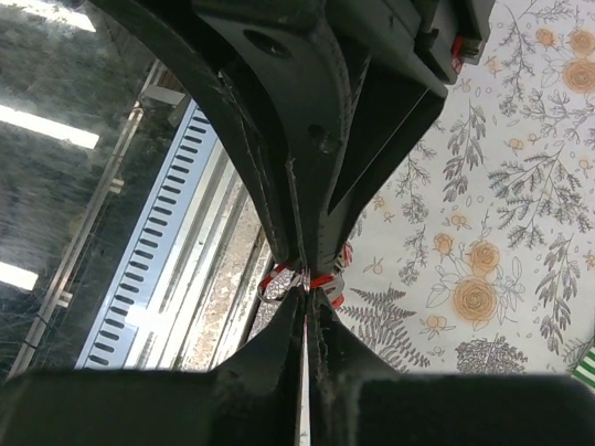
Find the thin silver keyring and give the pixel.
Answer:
[307,284]

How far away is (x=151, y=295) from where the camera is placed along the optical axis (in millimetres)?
389

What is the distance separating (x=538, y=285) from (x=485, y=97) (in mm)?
192

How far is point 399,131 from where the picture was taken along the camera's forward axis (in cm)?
14.7

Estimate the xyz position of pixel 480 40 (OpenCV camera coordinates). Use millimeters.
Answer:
(52, -52, 122)

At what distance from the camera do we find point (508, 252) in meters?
0.39

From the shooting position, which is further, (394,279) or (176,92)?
(176,92)

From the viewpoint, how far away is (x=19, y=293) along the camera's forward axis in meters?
0.39

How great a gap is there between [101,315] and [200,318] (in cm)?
8.9

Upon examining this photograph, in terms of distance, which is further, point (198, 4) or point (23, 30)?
point (23, 30)

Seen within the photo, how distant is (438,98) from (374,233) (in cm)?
26.6

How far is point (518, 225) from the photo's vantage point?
397 millimetres

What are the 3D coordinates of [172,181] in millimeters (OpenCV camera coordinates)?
(-119, -39, 418)

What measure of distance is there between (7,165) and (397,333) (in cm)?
40.4

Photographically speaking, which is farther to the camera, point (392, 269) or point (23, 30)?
point (23, 30)

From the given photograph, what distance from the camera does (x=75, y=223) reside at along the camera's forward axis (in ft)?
1.34

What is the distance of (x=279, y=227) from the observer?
0.15m

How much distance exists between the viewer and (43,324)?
385mm
